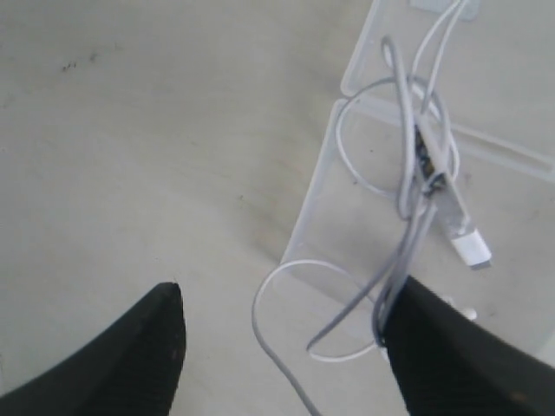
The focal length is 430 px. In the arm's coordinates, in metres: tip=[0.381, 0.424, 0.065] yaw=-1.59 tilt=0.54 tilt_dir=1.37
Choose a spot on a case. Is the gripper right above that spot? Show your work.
Case: at (338, 182)
Going straight down, the gripper lands at: (372, 227)
Error right in the picture ≈ -0.017 m
Error up in the picture ≈ 0.019 m
Picture right, in the arm's axes = (cos(yaw), sin(yaw)) = (cos(-1.59), sin(-1.59)) = (-0.019, -1.000)
Picture up, in the arm's axes = (-sin(yaw), cos(yaw)) = (1.000, -0.019)
Move = error right × picture right + error up × picture up = -0.017 × (-0.019, -1.000) + 0.019 × (1.000, -0.019) = (0.019, 0.017) m
New position = tip + move = (0.381, 0.424) + (0.019, 0.017) = (0.400, 0.441) m
Distance to move = √(0.019² + 0.017²) = 0.025 m
Lined up (within 0.02 m)? 0.025 ≥ 0.02, so no
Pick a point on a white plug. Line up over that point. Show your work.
White plug: at (470, 250)
Going straight down, the gripper lands at: (372, 227)
Error right in the picture ≈ 0.040 m
Error up in the picture ≈ 0.000 m
Picture right, in the arm's axes = (cos(yaw), sin(yaw)) = (cos(-1.59), sin(-1.59)) = (-0.019, -1.000)
Picture up, in the arm's axes = (-sin(yaw), cos(yaw)) = (1.000, -0.019)
Move = error right × picture right + error up × picture up = 0.040 × (-0.019, -1.000) + 0.000 × (1.000, -0.019) = (-0.001, -0.040) m
New position = tip + move = (0.381, 0.424) + (-0.001, -0.040) = (0.380, 0.384) m
Distance to move = √((-0.001)² + (-0.040)²) = 0.040 m
Lined up to begin with (within 0.02 m)? 0.040 ≥ 0.02, so no
